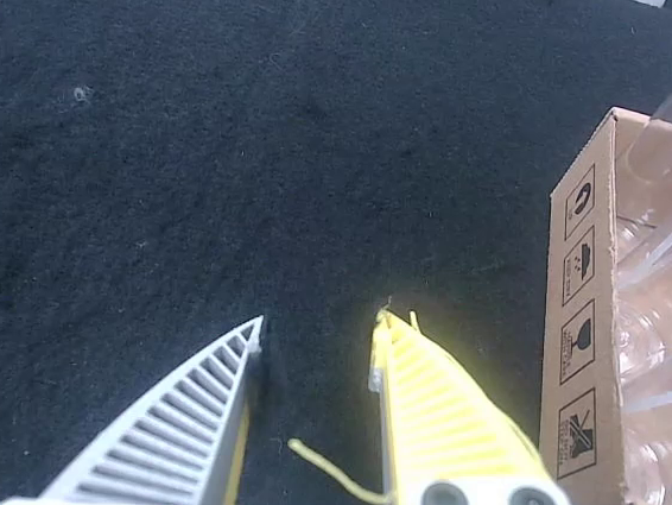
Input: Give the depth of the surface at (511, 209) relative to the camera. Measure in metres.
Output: 0.216 m
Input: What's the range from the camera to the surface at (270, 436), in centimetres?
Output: 16.0 cm
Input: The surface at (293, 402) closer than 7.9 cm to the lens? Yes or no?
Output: No
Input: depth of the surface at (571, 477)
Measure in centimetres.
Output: 14.1 cm
